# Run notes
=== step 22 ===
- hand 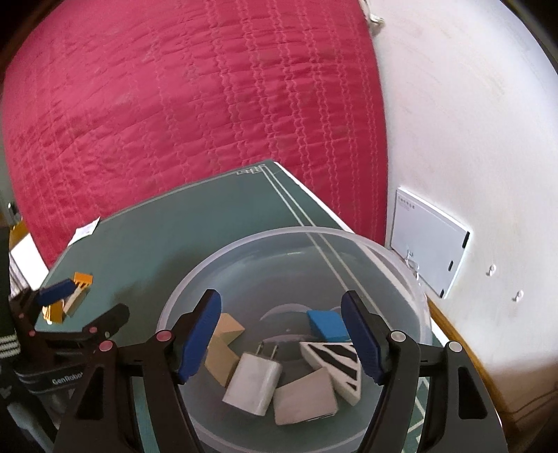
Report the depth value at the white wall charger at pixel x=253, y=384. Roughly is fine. 120 mm
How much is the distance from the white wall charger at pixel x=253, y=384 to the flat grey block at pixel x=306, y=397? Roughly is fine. 38 mm
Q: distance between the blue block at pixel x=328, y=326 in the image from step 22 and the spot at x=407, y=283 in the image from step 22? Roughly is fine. 75 mm
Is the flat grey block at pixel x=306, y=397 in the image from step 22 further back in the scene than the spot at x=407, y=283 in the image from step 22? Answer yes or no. no
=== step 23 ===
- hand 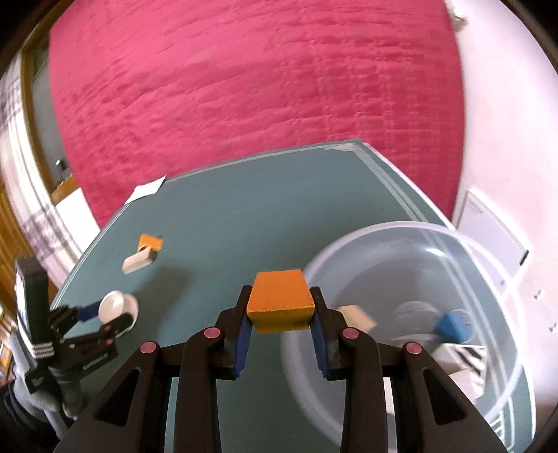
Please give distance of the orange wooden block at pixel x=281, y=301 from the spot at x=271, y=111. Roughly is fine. 622 mm
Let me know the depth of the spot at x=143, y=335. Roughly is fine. 197 mm
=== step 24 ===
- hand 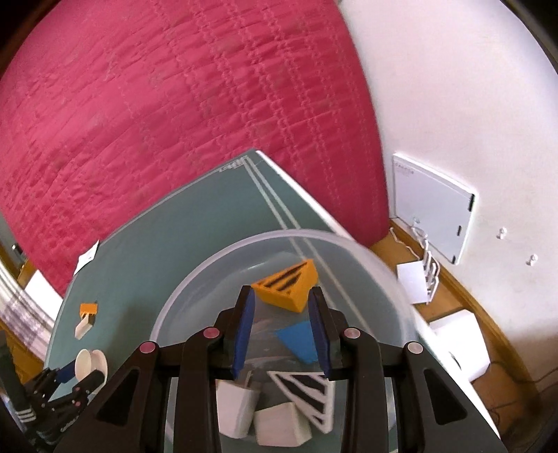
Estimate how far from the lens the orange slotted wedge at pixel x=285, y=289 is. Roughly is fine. 169 mm
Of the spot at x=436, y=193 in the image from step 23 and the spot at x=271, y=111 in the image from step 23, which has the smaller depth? the spot at x=271, y=111 in the image from step 23
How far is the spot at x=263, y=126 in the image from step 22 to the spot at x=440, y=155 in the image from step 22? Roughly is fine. 607 mm
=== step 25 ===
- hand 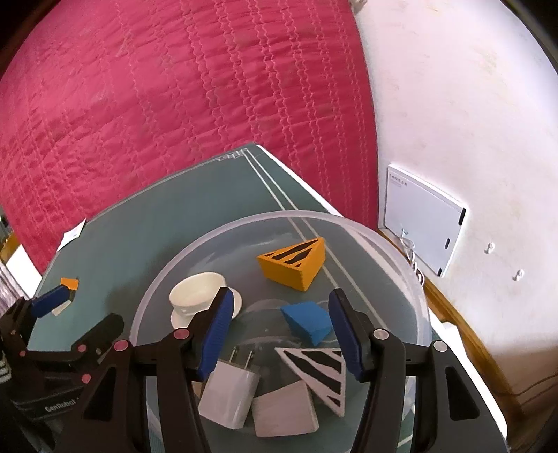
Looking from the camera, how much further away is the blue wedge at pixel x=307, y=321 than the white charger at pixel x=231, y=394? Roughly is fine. 32 mm
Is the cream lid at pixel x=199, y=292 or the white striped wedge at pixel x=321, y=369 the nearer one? the white striped wedge
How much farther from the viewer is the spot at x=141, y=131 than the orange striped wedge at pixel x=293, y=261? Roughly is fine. 335 mm
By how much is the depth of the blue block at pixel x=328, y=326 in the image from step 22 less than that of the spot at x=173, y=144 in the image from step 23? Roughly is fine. 462 mm
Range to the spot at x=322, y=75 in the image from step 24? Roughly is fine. 562 mm
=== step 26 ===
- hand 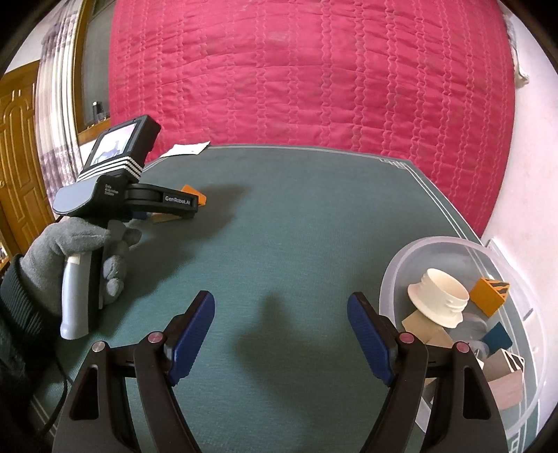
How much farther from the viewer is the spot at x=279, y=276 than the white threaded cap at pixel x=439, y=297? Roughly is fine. 74 mm
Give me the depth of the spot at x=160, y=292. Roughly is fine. 179 mm
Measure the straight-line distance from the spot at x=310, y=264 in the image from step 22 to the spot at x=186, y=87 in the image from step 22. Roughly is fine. 639 mm
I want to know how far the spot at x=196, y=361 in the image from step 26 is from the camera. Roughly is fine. 129 mm
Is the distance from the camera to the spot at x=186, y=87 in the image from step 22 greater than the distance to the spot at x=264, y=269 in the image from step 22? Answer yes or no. yes
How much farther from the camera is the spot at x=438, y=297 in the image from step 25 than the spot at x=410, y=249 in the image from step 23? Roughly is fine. 492 mm
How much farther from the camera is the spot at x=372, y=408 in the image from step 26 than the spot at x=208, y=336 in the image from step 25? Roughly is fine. 23 mm
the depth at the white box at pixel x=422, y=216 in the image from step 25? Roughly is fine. 694 mm
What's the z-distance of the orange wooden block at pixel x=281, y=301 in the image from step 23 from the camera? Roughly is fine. 96 mm
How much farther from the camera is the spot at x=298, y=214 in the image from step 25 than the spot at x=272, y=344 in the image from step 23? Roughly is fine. 41 mm
